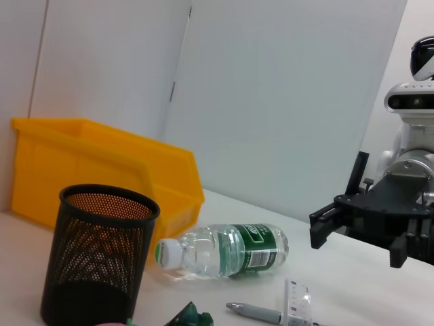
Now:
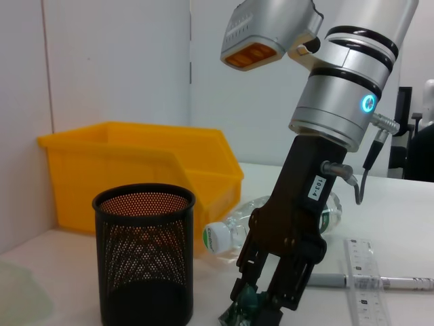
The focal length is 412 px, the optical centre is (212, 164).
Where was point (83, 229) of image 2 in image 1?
[35, 219]
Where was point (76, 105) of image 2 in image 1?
[58, 96]
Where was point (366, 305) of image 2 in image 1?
out of view
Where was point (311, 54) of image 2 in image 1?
moved
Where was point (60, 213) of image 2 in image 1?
[14, 198]
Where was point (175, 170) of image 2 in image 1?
[144, 180]
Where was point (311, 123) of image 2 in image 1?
moved
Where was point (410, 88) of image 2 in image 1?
[367, 154]
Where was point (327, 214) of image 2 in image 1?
[275, 253]
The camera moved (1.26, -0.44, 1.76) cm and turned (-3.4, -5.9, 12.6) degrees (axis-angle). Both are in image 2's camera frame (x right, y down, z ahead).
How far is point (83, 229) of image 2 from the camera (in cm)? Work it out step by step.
In image 1: (35, 219)
Lens distortion: small
With the camera's turn undone = (35, 219) rotated by (3.4, 5.9, -12.6) degrees = (97, 224)
Disparity in x = 97 − 83 = 14 px
Pixels from centre = 97 − 212 = -115 px
Depth = (focal length × move right − pixels from centre × move ahead) / disparity = (412 × 1.26 − (-115) × 1.76) / 14 = (519.12 − (-202.4)) / 14 = 721.52 / 14 = 51.5 cm
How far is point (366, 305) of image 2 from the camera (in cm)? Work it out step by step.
In image 1: out of view, so can't triangulate
Depth by eye ≈ 36.6 cm
